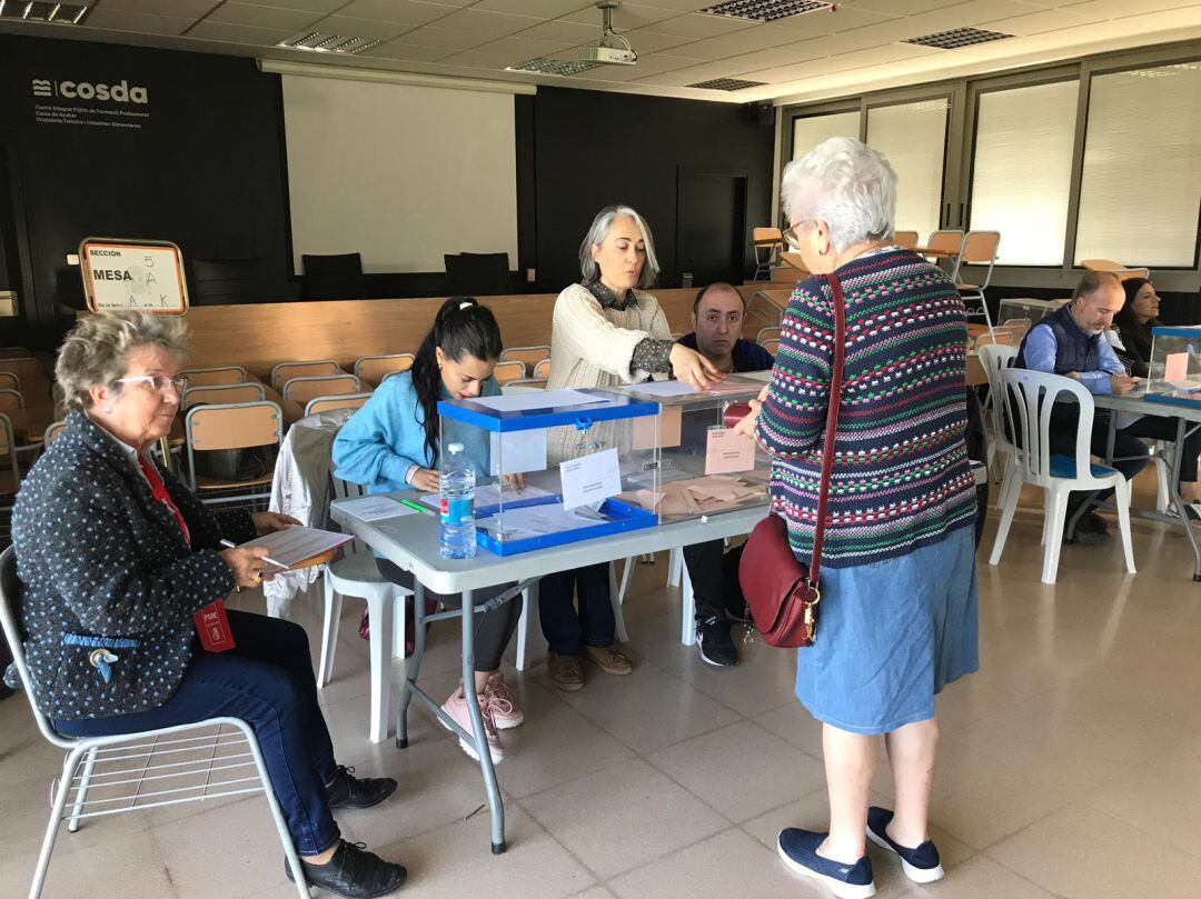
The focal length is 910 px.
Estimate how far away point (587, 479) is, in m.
1.925
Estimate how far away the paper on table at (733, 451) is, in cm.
219.3
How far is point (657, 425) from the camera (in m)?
2.064
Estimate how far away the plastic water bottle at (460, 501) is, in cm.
183.3
